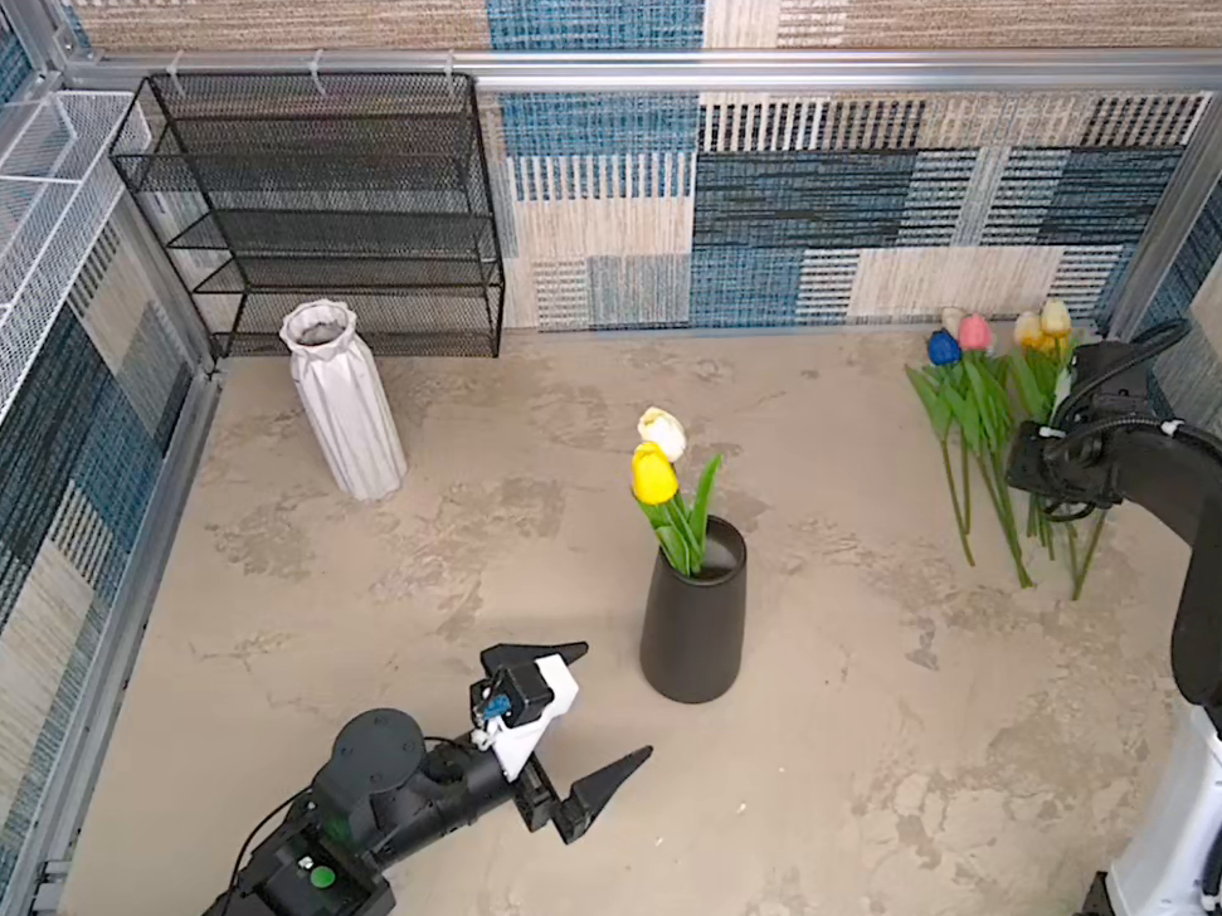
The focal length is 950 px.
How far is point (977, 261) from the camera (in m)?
1.218
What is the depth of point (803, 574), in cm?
101.8
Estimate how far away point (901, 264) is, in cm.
122.3
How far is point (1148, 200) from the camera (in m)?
1.148
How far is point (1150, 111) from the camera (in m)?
1.055
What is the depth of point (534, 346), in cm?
123.8
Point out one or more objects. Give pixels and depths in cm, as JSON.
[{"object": "black cylindrical vase", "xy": [690, 637], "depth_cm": 91.3}, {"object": "white tulip", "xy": [690, 529], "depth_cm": 78.2}]
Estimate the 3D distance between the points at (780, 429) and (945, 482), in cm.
19.8
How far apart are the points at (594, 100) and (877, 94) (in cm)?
30.7
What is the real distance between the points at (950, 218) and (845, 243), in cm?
13.0
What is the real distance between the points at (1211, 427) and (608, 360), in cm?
71.7
